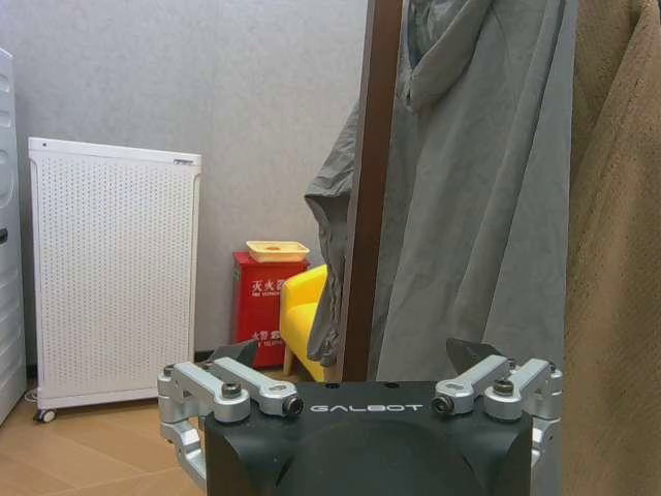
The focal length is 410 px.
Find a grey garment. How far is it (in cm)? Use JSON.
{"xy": [508, 188], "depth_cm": 34.5}
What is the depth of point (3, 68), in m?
1.30
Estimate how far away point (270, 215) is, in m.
2.03
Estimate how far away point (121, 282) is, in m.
1.46
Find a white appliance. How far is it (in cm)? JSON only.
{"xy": [116, 207], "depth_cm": 140.6}
